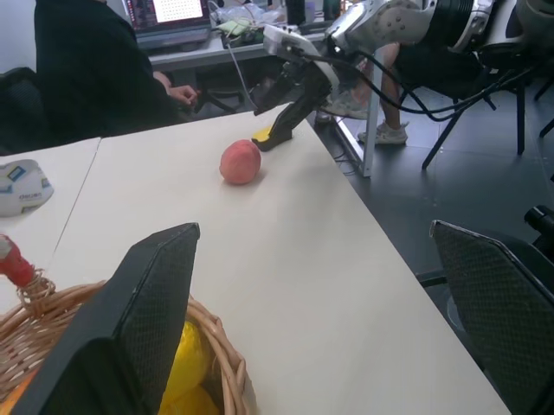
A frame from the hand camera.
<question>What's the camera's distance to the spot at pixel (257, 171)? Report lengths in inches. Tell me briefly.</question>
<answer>From the viewpoint of this photo, the spot at pixel (257, 171) is 21.2 inches away.</answer>
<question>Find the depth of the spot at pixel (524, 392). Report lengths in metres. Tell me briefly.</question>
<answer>The spot at pixel (524, 392) lies at roughly 0.067 metres from the camera.</answer>
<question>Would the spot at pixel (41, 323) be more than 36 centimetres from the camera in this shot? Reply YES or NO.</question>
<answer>NO</answer>
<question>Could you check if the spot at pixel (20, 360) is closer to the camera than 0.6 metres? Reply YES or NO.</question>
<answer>YES</answer>
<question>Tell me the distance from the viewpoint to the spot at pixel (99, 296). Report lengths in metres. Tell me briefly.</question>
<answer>Seen from the camera, the spot at pixel (99, 296) lies at a depth of 0.064 metres.</answer>
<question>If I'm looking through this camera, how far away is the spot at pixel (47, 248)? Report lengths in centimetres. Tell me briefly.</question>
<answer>The z-distance from the camera to the spot at pixel (47, 248) is 47.8 centimetres.</answer>
